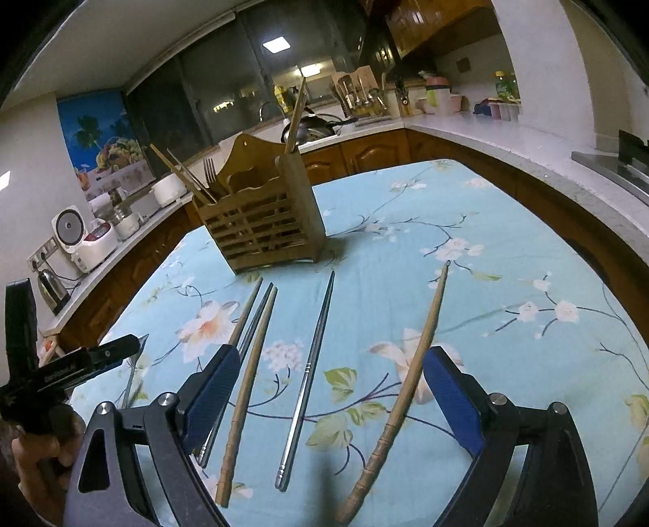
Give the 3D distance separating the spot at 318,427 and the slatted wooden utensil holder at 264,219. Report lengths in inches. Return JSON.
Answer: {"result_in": 9}
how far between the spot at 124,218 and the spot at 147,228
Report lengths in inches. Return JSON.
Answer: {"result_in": 11}
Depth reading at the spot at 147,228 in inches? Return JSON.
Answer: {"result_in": 42}
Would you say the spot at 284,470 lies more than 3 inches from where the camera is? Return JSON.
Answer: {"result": true}
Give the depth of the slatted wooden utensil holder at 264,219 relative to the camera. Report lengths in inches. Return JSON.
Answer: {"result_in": 11}
